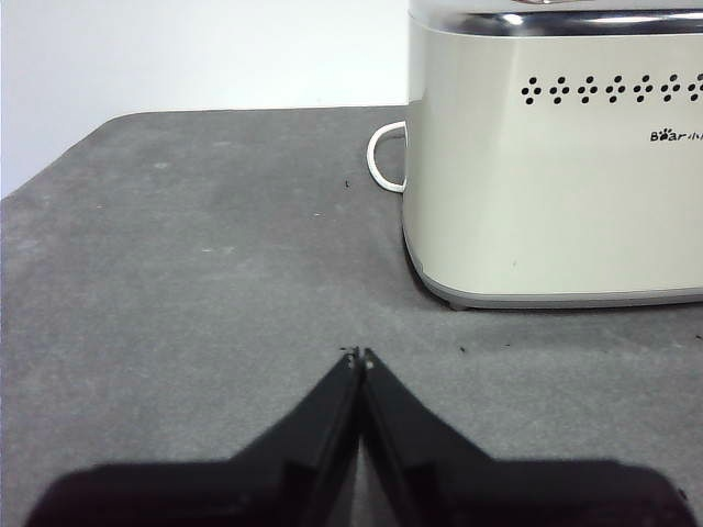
- does the camera sit more than 20 centimetres from pixel 539,81
- Yes.
- Length of the straight line joining pixel 508,415 and pixel 382,352? A rough figure will do. Don't use digits.
- Eight centimetres.
- Tell me the distance between the camera and pixel 183,60. A rough figure will do. Don't use digits.
- Seventy-one centimetres.
